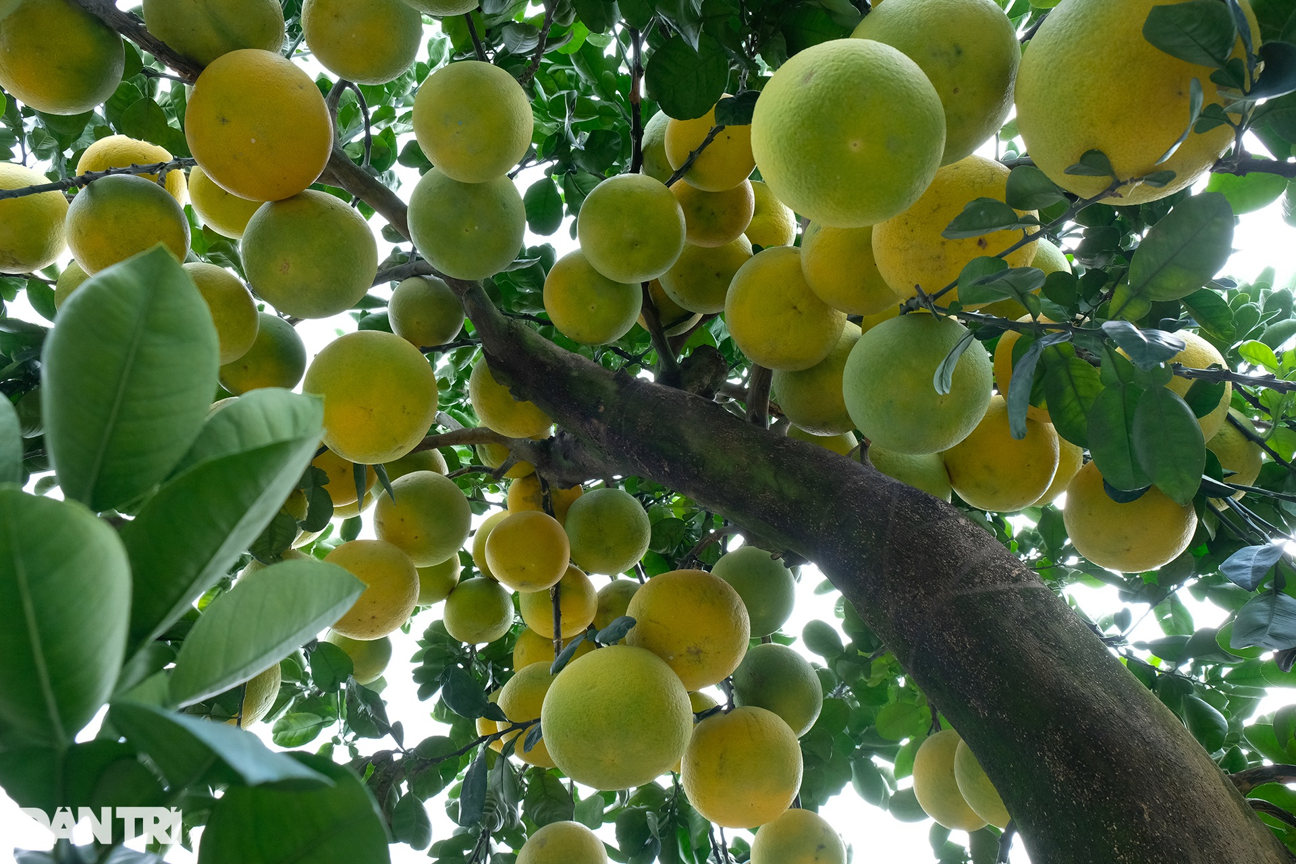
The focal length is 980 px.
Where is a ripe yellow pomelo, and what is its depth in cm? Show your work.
Position in the image: (848, 132)
Endpoints: (752, 152), (943, 114)
Size in the image = sqrt((943 - 752)**2 + (152 - 114)**2) = 195 px
True size ~ 14.8 cm
Distance = focal length * true size / size in the image = 980 * 14.8 / 195 = 74.4 cm
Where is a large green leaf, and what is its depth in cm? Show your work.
Position in the image: (126, 380)
Endpoints: (92, 507), (160, 248)
Size in the image = sqrt((160 - 92)**2 + (507 - 248)**2) = 268 px
True size ~ 10.5 cm
Distance = focal length * true size / size in the image = 980 * 10.5 / 268 = 38.4 cm
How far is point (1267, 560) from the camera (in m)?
0.826
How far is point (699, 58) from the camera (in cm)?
98.5
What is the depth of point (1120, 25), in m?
0.733
